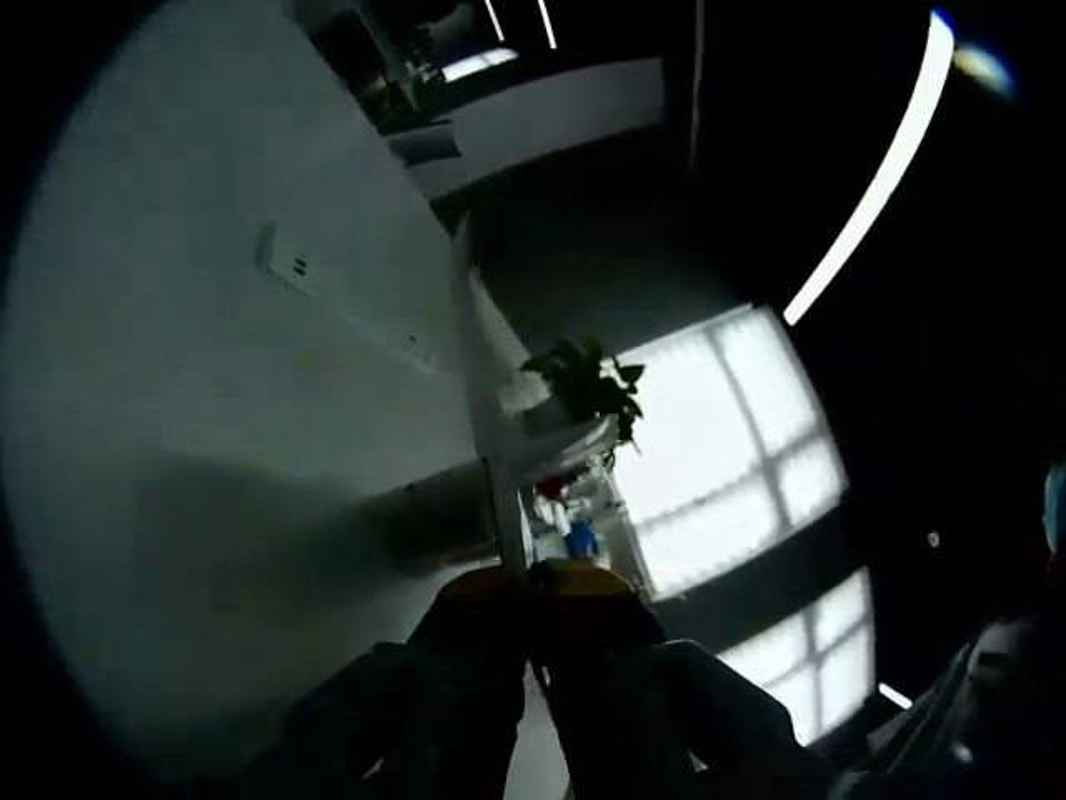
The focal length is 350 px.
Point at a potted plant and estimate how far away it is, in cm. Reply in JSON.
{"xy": [587, 379], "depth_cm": 99.1}
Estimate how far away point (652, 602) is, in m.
2.08
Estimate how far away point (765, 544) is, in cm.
201.8
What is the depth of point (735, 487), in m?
2.18
